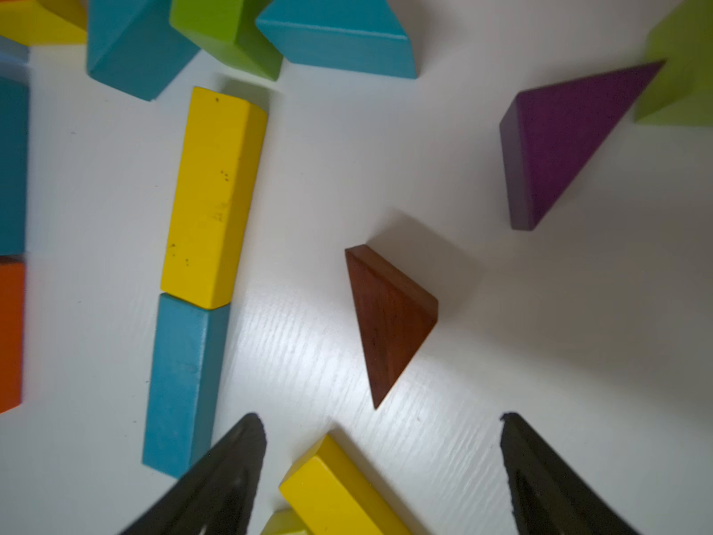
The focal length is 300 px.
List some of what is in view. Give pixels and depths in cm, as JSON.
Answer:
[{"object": "purple wedge", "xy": [554, 139], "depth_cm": 9.1}, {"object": "brown wedge", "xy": [390, 319], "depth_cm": 10.8}]

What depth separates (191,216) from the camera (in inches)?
5.59

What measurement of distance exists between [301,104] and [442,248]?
3.45 inches

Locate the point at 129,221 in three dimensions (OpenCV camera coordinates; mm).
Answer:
(-119, -23, 166)

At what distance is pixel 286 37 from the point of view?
0.373 ft

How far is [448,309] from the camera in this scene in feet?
0.430

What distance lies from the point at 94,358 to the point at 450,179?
0.215 meters

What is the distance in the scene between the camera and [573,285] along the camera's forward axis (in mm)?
118

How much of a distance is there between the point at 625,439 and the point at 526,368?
0.048 meters

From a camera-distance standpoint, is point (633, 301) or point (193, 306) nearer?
point (633, 301)

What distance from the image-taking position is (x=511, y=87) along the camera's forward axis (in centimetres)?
11.5

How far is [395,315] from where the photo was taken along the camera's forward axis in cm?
10.8

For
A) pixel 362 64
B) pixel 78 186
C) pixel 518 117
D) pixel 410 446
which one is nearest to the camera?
pixel 518 117

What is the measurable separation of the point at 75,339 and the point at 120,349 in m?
0.030

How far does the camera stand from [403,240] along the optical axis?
0.132 metres

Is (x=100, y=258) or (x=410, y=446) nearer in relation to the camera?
(x=410, y=446)

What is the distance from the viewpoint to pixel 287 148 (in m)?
0.141

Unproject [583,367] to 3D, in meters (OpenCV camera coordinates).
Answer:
(0.096, 0.039, 0.120)
